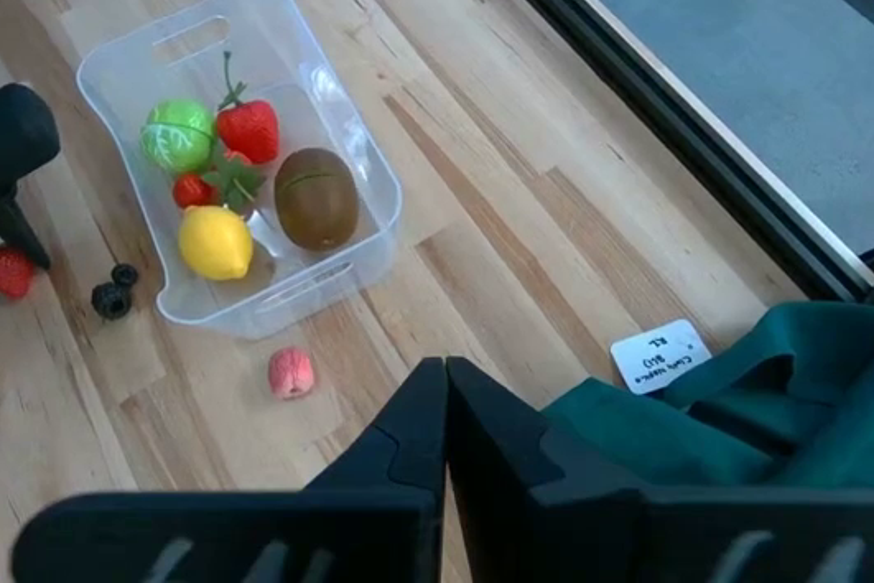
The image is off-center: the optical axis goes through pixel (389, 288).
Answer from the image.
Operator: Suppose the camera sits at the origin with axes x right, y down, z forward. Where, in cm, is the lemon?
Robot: (-11.1, -2.9, 33.7)
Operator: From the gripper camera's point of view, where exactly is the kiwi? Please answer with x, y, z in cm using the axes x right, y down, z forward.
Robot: (-4.9, -5.6, 33.3)
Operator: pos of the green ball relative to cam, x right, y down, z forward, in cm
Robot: (-14.4, -10.3, 35.5)
